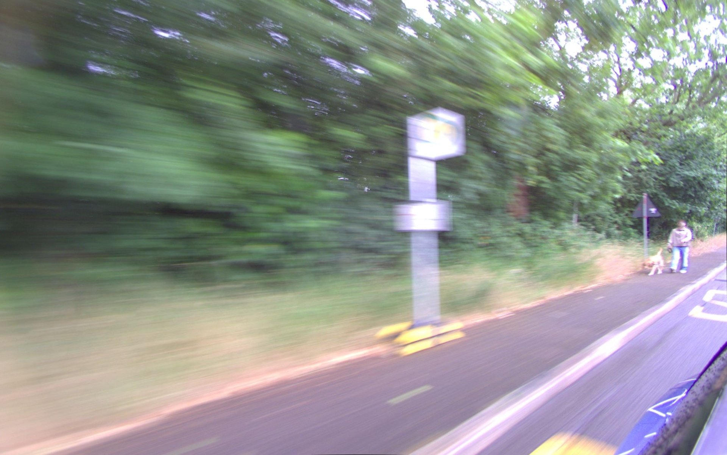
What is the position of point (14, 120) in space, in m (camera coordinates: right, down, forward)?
(-2.78, -0.80, 3.04)

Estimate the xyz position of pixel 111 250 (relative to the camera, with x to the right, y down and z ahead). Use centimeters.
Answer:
(-280, 30, 427)

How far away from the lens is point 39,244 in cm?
394

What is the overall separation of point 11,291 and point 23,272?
35cm

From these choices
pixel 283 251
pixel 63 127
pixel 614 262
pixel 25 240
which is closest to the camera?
pixel 63 127

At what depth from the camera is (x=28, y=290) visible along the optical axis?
3605mm

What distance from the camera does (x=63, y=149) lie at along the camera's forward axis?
10.5ft

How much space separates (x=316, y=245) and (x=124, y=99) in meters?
2.90

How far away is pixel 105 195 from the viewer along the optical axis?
3.21 meters

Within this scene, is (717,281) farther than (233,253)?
Yes

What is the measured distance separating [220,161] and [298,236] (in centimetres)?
139

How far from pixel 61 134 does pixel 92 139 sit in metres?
0.38

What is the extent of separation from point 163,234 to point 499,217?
29.5 ft

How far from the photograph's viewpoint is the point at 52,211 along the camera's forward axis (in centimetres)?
398

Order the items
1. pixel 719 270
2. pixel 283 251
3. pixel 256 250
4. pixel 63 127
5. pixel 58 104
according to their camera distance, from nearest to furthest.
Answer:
pixel 58 104 < pixel 63 127 < pixel 256 250 < pixel 283 251 < pixel 719 270

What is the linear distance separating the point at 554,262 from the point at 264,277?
6.87 m

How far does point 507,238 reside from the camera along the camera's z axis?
31.0ft

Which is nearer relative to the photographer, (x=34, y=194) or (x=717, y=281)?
(x=34, y=194)

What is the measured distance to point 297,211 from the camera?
5562 mm

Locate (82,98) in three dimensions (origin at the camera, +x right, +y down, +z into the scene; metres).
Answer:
(-2.49, -1.08, 3.39)

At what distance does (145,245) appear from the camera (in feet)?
15.2

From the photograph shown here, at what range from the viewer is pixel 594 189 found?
1140cm

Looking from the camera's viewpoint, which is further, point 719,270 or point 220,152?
point 719,270
